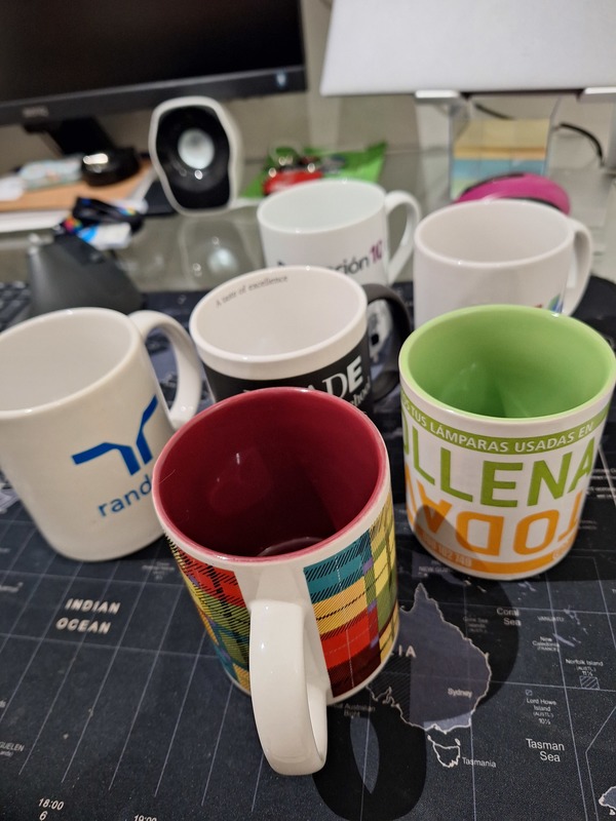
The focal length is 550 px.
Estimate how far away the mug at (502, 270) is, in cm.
34.2
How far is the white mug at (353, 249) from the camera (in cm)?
40.3
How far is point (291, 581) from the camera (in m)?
0.168
